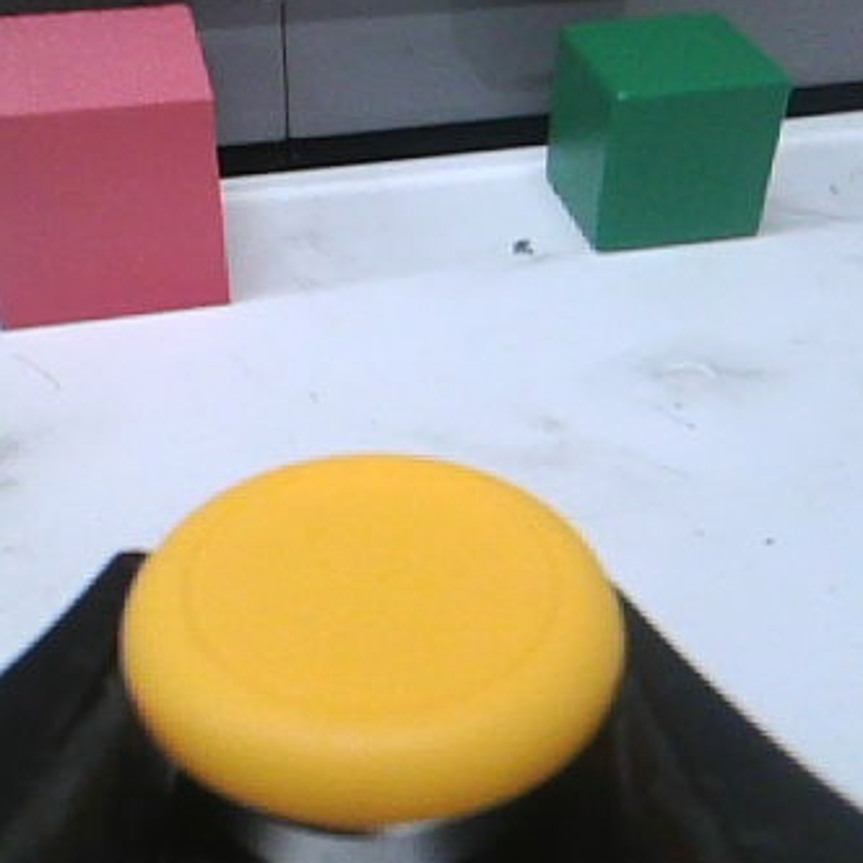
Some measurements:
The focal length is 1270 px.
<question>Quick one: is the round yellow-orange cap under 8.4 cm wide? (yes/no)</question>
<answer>Yes.</answer>
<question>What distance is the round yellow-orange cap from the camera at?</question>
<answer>Approx. 9.3 cm.</answer>
